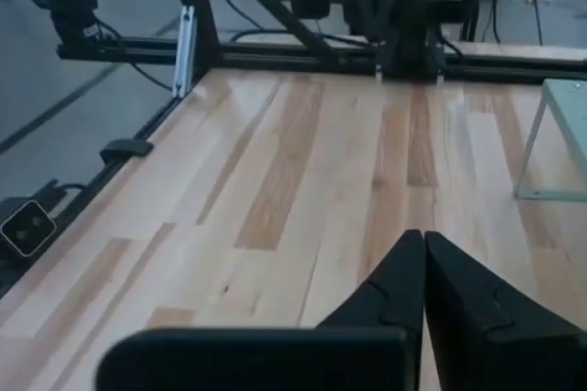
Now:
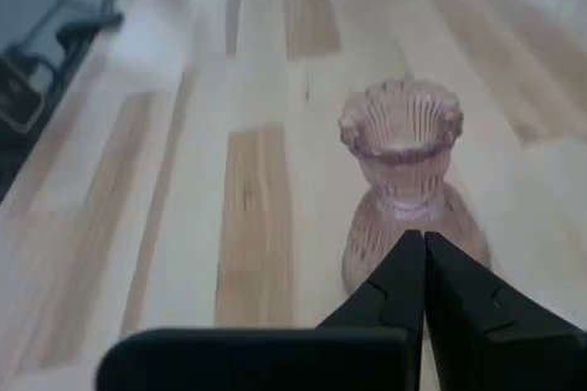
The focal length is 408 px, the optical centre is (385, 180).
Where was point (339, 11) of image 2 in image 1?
[296, 207]
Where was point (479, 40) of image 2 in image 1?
hidden
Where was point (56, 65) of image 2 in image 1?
[86, 183]
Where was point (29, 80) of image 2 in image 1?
[50, 212]
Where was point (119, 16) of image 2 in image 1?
[150, 147]
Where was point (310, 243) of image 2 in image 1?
out of view
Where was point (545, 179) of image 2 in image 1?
out of view
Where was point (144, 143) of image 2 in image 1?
[100, 293]
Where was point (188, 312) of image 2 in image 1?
out of view
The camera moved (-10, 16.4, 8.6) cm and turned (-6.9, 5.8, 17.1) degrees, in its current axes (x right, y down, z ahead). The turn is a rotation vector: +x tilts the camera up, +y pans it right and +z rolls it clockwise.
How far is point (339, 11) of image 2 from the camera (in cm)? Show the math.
Same point in image 1: (296, 207)
Lens distortion: small
With the camera's turn undone = (296, 207) rotated by (6.9, -5.8, -17.1) degrees = (258, 190)
Parallax in y = 190 - 11 = 179 px
Pixels from centre = 190 - 180 = 10 px
Depth = (focal length · move down - pixels from centre · move ahead) / parallax = (408 · 16.4 - 10 · 8.6) / 179 = (6691.2 - 86) / 179 = 6605.2 / 179 = 36.9 cm
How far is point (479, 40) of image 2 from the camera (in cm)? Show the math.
Same point in image 1: hidden, so can't triangulate
Estimated depth ≈ 30.8 cm
